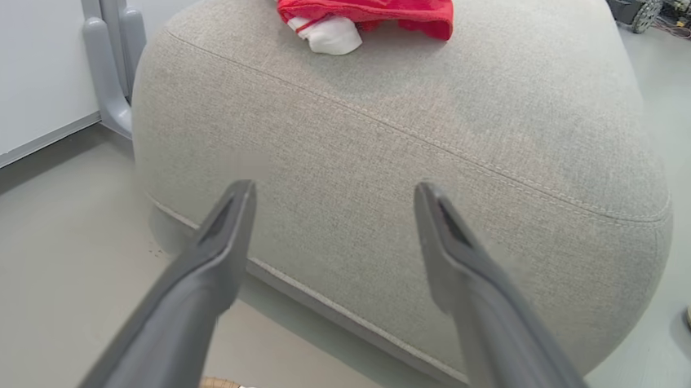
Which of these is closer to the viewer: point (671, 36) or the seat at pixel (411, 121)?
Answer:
the seat at pixel (411, 121)
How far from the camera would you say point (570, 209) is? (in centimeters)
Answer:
31.9 cm
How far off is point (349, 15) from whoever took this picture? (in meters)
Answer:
0.369 m
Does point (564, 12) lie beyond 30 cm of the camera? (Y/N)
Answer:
Y
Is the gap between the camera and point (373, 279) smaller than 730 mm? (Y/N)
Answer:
Y
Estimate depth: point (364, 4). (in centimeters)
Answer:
37.1 cm
